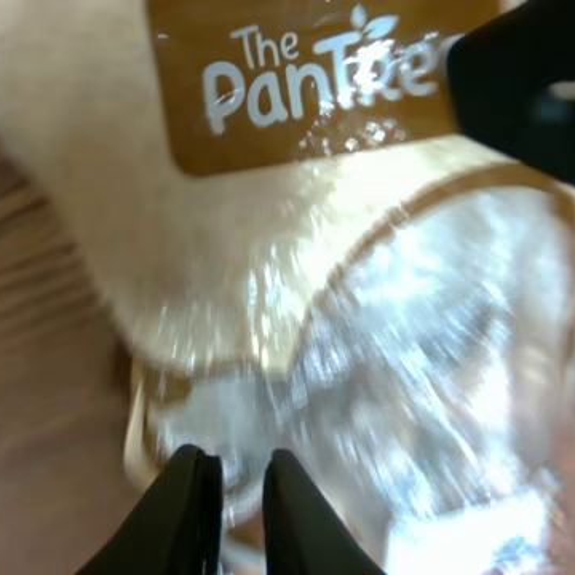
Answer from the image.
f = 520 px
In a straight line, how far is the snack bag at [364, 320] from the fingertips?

6.6 cm

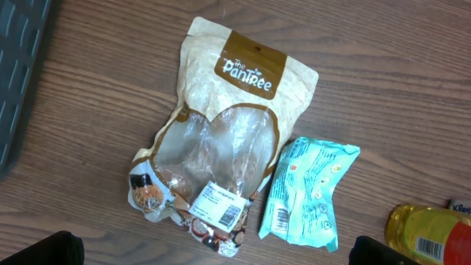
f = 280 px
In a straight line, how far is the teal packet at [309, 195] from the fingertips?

22.7 cm

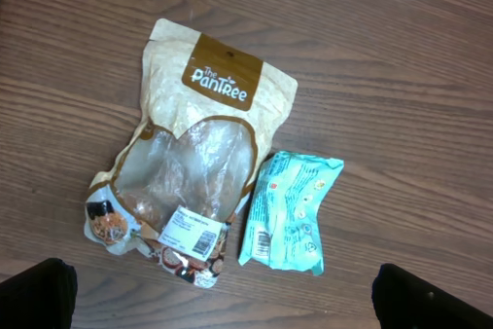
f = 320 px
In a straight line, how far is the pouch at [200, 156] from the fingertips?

19.2 cm

